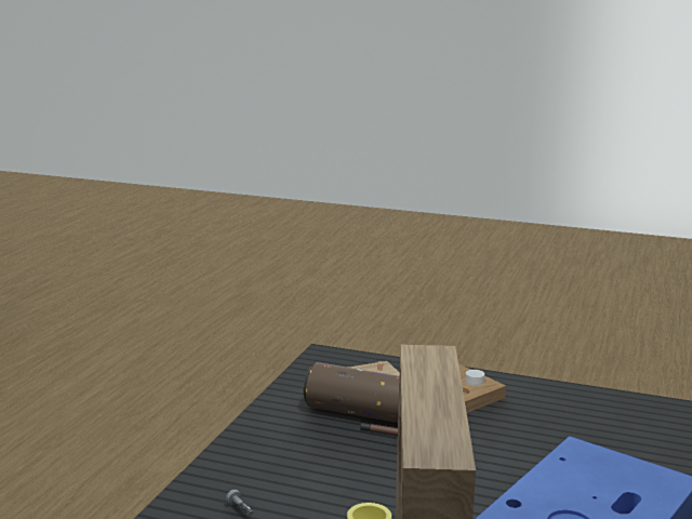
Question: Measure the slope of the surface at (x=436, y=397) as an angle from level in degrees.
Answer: 0°

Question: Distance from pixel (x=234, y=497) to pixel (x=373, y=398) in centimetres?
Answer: 22 cm

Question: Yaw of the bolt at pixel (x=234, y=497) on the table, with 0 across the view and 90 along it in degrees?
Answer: 55°

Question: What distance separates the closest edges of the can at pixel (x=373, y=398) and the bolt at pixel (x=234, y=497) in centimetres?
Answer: 19 cm

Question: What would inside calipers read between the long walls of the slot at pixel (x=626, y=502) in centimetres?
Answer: 2 cm

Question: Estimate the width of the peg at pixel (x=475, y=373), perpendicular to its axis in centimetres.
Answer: 2 cm

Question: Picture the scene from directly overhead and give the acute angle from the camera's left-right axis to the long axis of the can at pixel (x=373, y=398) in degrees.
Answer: 20°

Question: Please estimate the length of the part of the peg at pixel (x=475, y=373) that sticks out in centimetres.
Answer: 1 cm

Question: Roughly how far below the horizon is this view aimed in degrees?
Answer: 18°

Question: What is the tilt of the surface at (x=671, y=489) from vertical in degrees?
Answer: 90°

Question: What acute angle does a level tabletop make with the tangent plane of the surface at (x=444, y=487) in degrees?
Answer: 90°

